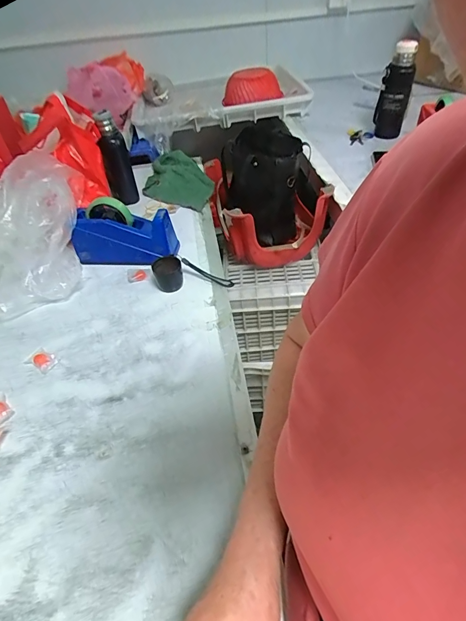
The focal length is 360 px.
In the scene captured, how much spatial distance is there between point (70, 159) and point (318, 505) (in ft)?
2.76

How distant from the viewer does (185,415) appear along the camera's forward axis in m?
0.50

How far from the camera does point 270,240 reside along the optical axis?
93.4 centimetres

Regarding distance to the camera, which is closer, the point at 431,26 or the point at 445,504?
the point at 445,504

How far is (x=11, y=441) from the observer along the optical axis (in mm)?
484

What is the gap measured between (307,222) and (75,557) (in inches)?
35.34

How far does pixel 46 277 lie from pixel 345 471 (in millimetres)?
612

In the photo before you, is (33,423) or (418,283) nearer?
(418,283)

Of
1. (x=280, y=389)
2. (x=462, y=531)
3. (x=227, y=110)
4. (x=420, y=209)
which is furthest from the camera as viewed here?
(x=227, y=110)

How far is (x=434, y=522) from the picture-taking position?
176mm

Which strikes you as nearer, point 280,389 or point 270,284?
point 280,389

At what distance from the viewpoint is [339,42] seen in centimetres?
138.7

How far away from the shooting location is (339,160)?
994 millimetres

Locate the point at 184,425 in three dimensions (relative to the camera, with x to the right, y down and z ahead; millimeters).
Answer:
(-66, 155, 486)

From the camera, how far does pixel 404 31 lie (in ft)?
4.64

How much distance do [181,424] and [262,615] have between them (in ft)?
0.83

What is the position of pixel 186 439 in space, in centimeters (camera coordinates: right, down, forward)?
(-6.1, 16.9, 47.2)

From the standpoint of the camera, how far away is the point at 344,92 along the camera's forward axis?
1.34 meters

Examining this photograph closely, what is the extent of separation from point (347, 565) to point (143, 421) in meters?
0.34

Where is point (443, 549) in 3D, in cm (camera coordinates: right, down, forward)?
(10.0, 11.3, 17.1)

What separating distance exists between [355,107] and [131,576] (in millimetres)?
1470

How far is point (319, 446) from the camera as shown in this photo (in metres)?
0.23

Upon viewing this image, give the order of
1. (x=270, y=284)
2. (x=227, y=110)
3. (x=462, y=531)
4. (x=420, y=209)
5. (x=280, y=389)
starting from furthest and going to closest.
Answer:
(x=227, y=110) → (x=270, y=284) → (x=280, y=389) → (x=420, y=209) → (x=462, y=531)
